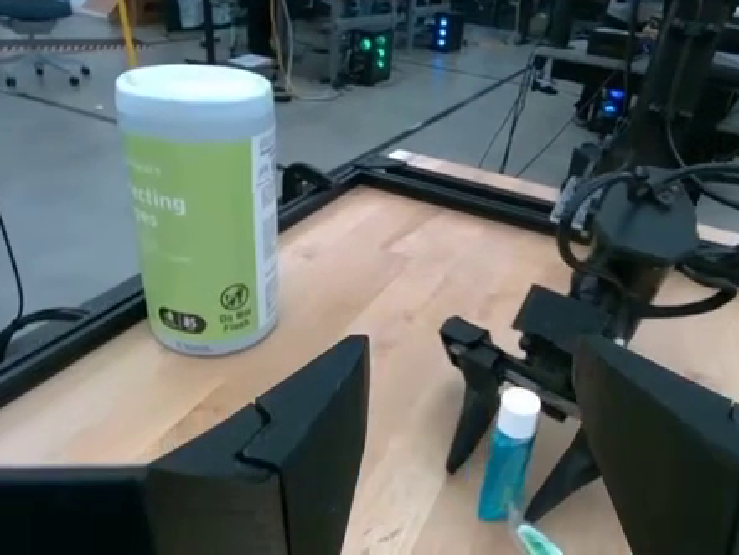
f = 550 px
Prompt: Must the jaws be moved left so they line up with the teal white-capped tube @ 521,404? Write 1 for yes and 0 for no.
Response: 0

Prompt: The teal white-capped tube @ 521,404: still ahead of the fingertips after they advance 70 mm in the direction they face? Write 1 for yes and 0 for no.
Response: 1

